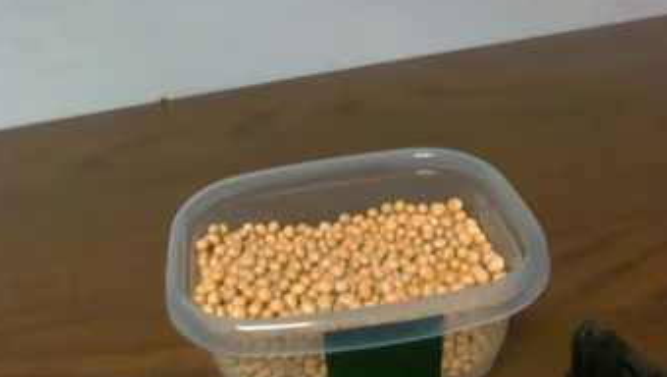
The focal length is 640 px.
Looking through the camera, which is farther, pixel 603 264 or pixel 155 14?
pixel 155 14

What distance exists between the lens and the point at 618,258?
0.370m

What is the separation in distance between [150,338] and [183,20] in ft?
1.086

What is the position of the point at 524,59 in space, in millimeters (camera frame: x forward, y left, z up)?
(606, -169, 116)

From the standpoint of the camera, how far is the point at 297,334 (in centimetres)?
24.0

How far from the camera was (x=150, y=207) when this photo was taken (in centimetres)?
45.0

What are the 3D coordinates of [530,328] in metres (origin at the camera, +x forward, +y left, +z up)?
(0.330, -0.094, -0.069)

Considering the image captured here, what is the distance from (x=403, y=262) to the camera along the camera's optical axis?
11.89 inches

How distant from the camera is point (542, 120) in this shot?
50.7 centimetres

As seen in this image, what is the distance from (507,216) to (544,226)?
11.2 cm

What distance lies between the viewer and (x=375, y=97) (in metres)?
0.568

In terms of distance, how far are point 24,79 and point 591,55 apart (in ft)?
1.689

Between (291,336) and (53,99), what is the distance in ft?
1.469

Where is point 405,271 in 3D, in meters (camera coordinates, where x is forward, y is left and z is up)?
(0.295, -0.031, -0.037)

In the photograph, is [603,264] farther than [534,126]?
No

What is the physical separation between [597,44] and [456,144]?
0.728ft

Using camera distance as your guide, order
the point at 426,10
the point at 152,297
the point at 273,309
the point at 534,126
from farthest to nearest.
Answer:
the point at 426,10
the point at 534,126
the point at 152,297
the point at 273,309

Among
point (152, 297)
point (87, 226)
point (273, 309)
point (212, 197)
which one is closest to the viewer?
point (273, 309)

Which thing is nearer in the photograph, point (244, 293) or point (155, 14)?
point (244, 293)

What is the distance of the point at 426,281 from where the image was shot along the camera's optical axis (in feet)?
0.957

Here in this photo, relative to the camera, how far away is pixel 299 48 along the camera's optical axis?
23.78 inches

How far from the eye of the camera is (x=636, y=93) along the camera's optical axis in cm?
53.0

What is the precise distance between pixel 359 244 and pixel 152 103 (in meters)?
0.365
